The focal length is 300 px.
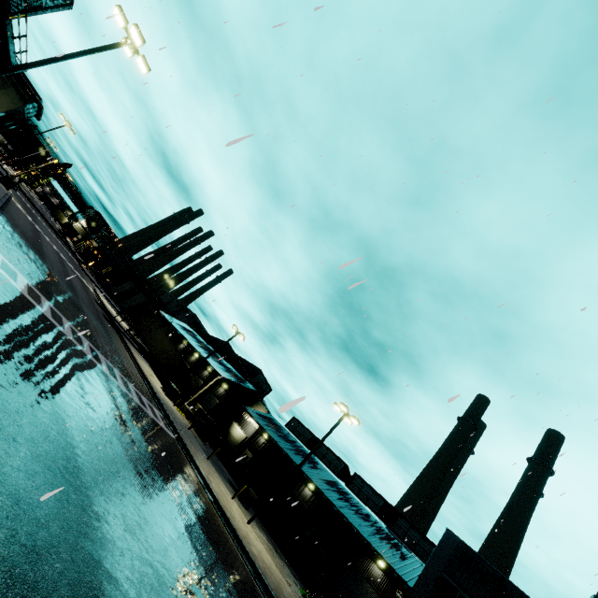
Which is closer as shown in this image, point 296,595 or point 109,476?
point 109,476

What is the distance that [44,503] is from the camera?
5129 mm

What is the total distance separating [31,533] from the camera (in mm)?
4449

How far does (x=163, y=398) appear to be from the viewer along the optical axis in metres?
26.6

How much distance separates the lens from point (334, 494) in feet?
95.5

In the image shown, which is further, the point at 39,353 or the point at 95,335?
the point at 95,335

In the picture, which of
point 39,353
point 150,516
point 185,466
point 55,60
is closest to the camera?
point 150,516

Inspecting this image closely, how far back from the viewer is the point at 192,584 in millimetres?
7730

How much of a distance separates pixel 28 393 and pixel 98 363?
9463 mm

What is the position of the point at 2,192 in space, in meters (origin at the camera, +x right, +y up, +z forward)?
(-28.32, 10.21, 28.55)

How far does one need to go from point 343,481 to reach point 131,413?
3255cm

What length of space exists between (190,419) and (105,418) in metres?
24.3

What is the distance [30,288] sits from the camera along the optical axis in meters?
14.2

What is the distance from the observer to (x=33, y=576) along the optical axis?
4.00 m

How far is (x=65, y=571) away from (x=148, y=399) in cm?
1828

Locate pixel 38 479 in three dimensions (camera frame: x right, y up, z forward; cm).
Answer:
(-471, -327, 541)

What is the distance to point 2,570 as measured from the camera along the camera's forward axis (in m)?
3.69

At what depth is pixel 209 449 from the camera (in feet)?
104

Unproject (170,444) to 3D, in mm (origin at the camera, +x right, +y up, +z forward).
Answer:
(-7412, -8382, 17250)

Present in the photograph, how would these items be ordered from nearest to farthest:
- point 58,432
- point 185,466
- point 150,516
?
point 58,432 → point 150,516 → point 185,466

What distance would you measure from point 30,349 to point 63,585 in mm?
7288

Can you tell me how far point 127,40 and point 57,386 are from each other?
50.6ft

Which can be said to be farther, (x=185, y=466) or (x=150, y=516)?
(x=185, y=466)
